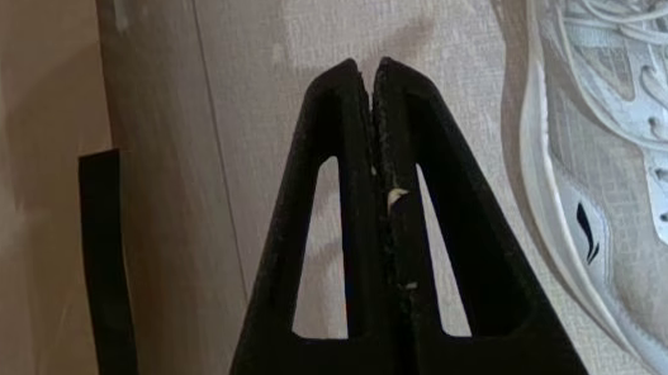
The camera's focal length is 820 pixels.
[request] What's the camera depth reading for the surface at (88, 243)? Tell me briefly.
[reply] 0.335 m.
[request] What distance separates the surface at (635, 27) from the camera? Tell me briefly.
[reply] Maybe 0.288 m.
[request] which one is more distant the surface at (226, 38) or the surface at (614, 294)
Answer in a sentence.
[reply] The more distant is the surface at (226, 38).
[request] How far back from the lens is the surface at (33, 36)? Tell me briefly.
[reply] Maybe 0.311 m.
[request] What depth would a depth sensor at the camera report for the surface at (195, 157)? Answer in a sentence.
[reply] That's 0.405 m.
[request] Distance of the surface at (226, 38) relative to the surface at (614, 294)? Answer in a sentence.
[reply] The distance is about 0.209 m.
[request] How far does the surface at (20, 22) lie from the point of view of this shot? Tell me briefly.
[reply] Around 0.306 m.
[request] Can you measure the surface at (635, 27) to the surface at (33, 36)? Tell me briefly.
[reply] Straight line: 0.224 m.
